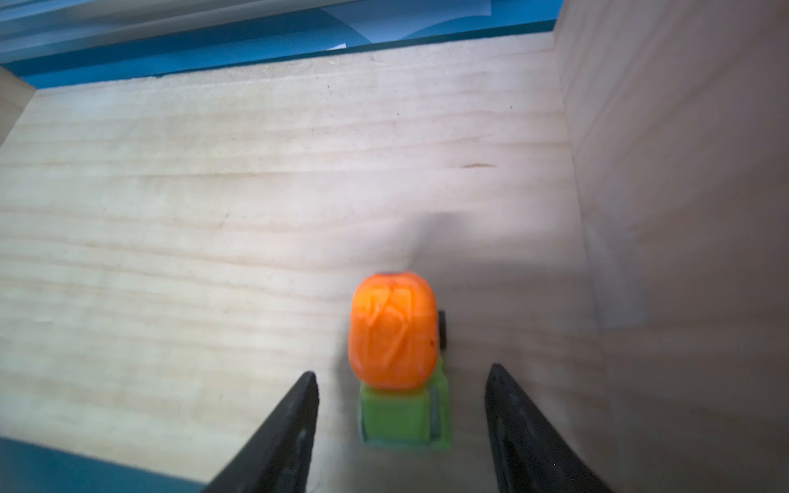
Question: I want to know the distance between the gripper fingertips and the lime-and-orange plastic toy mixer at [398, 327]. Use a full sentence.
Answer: The straight-line distance between the gripper tips and the lime-and-orange plastic toy mixer at [398, 327] is 3.2 centimeters.

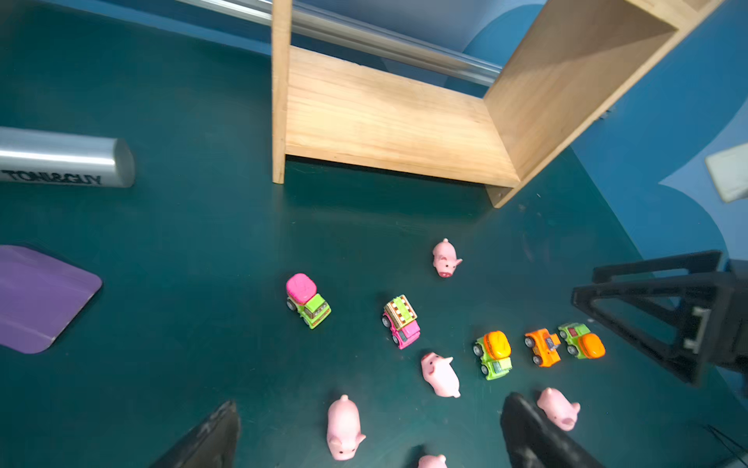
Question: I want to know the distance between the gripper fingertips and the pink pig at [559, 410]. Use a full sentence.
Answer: The straight-line distance between the gripper tips and the pink pig at [559, 410] is 34.0 centimeters.

